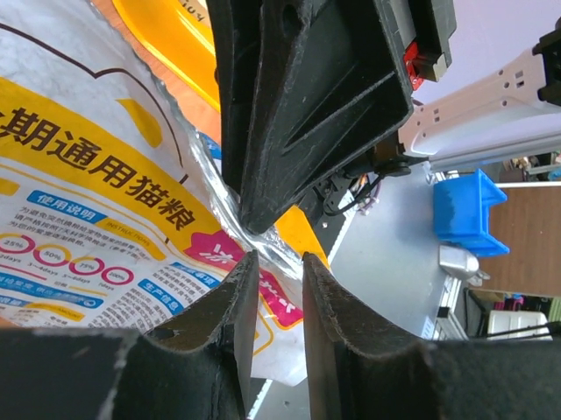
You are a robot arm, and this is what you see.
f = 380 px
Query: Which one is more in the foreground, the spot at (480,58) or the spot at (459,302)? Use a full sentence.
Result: Of the spot at (480,58) and the spot at (459,302), nearest the camera position is the spot at (480,58).
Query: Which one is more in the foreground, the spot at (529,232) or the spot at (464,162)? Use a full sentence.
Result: Of the spot at (529,232) and the spot at (464,162), nearest the camera position is the spot at (464,162).
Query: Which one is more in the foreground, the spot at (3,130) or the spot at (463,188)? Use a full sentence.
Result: Of the spot at (3,130) and the spot at (463,188), nearest the camera position is the spot at (3,130).
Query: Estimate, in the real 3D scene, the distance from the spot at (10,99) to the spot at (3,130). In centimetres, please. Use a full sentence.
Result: The distance separating the spot at (10,99) and the spot at (3,130) is roughly 1.5 cm.
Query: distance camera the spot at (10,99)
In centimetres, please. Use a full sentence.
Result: The picture puts the spot at (10,99) at a depth of 13.0 cm.
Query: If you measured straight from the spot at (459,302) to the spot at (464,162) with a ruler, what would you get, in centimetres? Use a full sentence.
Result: Taking depth into account, the spot at (459,302) and the spot at (464,162) are 38.6 cm apart.
